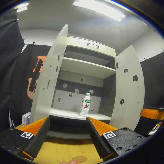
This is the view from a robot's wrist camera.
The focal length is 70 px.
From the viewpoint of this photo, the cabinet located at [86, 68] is 63 centimeters away.
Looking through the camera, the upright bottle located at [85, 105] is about 50 centimeters away.
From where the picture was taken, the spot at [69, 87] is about 71 centimeters away.
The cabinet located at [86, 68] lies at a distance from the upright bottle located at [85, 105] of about 34 centimeters.
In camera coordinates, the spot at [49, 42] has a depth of 141 centimeters.
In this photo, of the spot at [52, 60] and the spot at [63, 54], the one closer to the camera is the spot at [52, 60].
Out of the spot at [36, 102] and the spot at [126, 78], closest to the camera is the spot at [36, 102].
